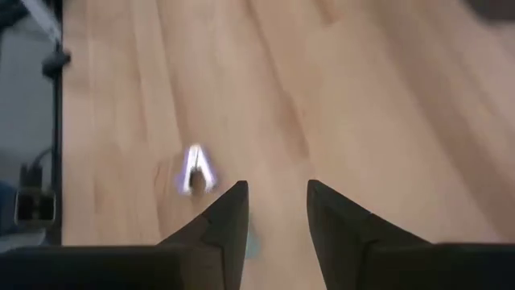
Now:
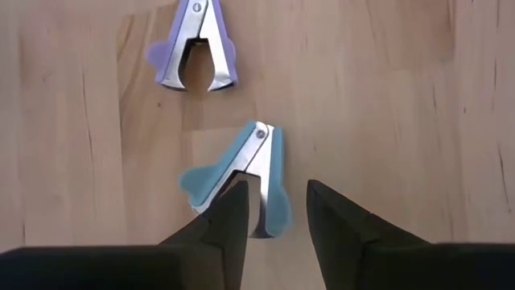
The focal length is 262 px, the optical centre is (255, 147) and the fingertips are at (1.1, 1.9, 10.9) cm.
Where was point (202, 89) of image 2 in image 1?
[200, 192]
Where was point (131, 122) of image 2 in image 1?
[164, 219]
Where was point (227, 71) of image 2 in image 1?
[213, 179]
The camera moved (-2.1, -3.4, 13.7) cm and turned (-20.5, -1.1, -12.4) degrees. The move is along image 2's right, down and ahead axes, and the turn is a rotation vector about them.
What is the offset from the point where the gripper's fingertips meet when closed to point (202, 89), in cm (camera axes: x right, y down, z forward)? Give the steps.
In image 1: (200, 192)
Lens distortion: small
With the camera's turn undone = (200, 192) rotated by (20.5, 1.1, 12.4) degrees = (207, 85)
Parallax in x = 207 - 202 = 5 px, too small to triangulate
Depth by eye: about 15.1 cm
Right of the camera = (x - centre x) * depth / focal length = (202 - 255) * 15.1 / 262 = -3.1 cm
Down from the camera = (y - centre y) * depth / focal length = (89 - 147) * 15.1 / 262 = -3.3 cm
Offset = (right, down, depth) - fingertips = (-3.1, -3.3, 15.1) - (1.1, 1.9, 10.9) = (-4.2, -5.2, 4.2) cm
If I closed now, would that point be between the fingertips? no
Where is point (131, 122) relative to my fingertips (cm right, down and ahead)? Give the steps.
In image 1: (164, 219)
Lens distortion: small
With the camera's turn undone = (164, 219) rotated by (20.5, 1.1, 12.4) degrees = (168, 104)
Parallax in x = 168 - 131 = 37 px
Pixels from centre = 168 - 255 = -87 px
Depth = (focal length * move right - pixels from centre * move ahead) / parallax = (262 * (-2.1) - (-87) * 13.7) / 37 = (-550.2 - (-1191.9)) / 37 = 641.7 / 37 = 17.3 cm
Right of the camera = (x - centre x) * depth / focal length = (131 - 255) * 17.3 / 262 = -8.2 cm
Down from the camera = (y - centre y) * depth / focal length = (122 - 147) * 17.3 / 262 = -1.7 cm
Offset = (right, down, depth) - fingertips = (-8.2, -1.7, 17.3) - (1.1, 1.9, 10.9) = (-9.3, -3.6, 6.4) cm
If I closed now, would that point be between the fingertips? no
